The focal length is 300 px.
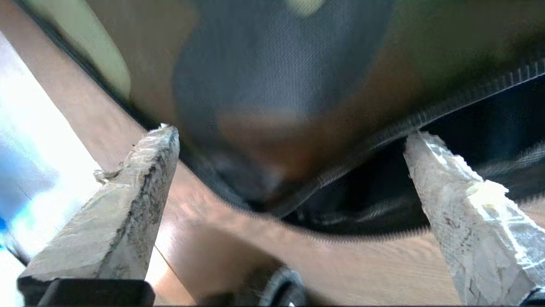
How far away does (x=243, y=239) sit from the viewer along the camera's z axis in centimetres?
50.4

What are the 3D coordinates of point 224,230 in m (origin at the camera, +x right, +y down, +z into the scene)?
(-0.084, 0.134, 0.516)

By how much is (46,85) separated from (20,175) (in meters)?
0.544

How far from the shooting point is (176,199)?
53.5 centimetres

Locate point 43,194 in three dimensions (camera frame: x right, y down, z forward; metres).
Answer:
(-0.694, 0.123, 0.880)

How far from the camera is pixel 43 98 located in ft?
1.817

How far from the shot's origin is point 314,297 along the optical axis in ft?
1.650

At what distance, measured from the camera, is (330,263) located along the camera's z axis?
0.431 metres

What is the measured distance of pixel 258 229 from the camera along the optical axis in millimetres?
467

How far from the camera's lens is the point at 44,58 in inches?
18.82

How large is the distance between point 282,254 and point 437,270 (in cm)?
22.0

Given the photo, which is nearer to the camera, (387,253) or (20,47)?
(387,253)

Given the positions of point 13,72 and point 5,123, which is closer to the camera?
point 13,72

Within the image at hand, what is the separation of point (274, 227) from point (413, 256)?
0.189 m

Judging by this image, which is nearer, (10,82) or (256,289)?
(256,289)

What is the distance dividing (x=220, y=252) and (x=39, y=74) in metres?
0.456

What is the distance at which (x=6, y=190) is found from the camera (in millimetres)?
1050
